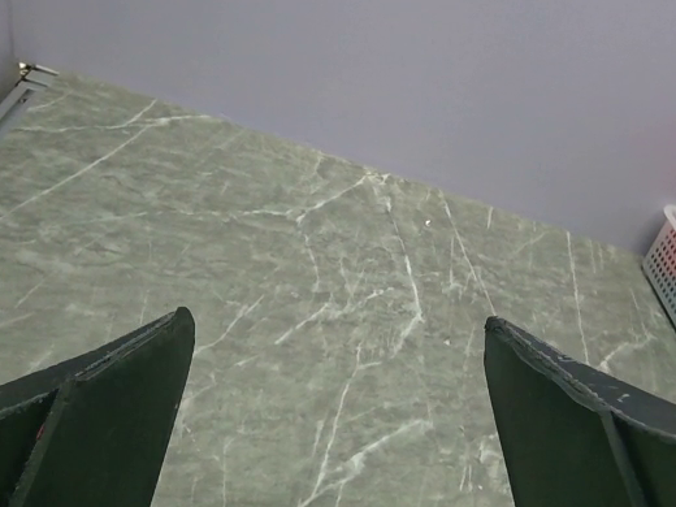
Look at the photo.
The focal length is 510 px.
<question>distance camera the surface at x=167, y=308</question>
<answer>46.8 cm</answer>
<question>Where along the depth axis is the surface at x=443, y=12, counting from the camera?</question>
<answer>60.3 cm</answer>
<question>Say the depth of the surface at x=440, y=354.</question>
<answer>54.6 cm</answer>
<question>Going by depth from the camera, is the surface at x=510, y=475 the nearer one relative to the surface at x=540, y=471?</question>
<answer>nope</answer>
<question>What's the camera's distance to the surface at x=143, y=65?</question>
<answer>65.5 cm</answer>
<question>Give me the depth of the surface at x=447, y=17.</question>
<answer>60.7 cm</answer>
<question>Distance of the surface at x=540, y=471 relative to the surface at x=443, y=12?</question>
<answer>60.7 cm</answer>
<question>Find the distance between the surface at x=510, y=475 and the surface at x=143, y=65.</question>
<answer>67.3 cm</answer>
